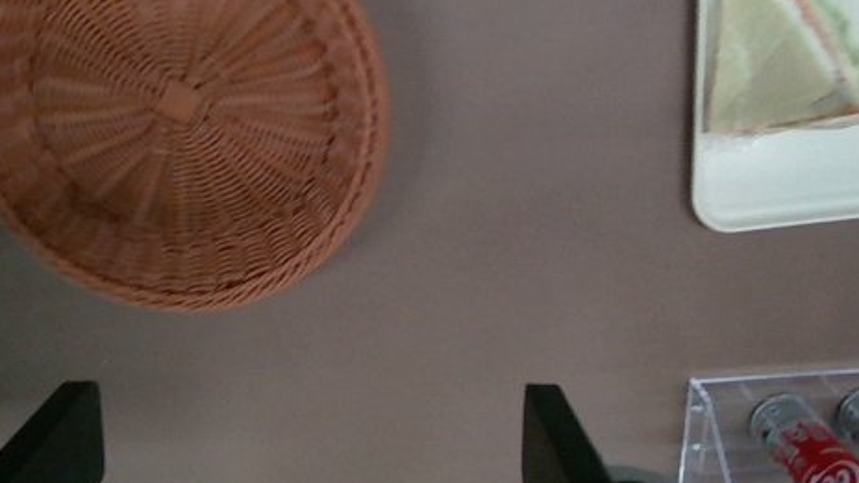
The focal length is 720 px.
The TCP must translate sideways to align with the sandwich, by 0.286 m right.
To point straight at the basket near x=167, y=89, the robot's hand shifts in its camera picture up.
The side-to-side move that centers the gripper on the basket is 0.132 m left.
